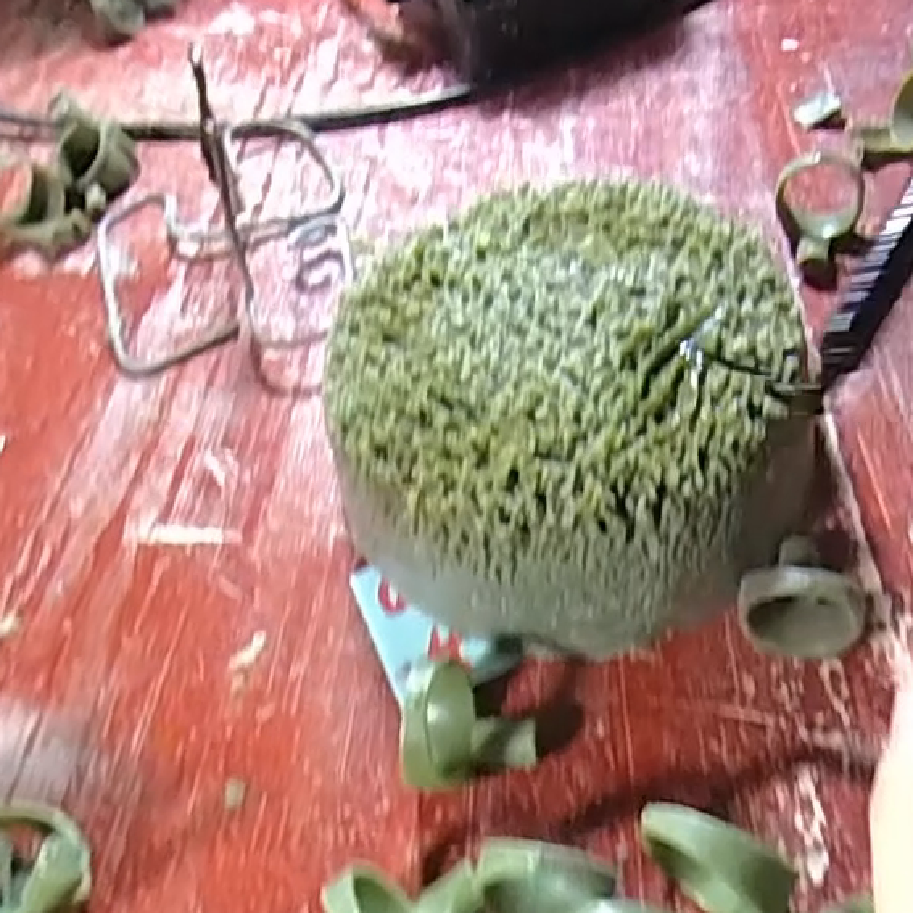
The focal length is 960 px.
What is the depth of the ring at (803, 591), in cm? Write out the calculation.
Edge pixels: (737, 599), (870, 599)
Actual span ≈ 2.7 cm
Apparent span = 870 - 737 = 133 px
Depth = focal length × actual span / apparent span = 960 × 2.7 / 133 = 19.5 cm
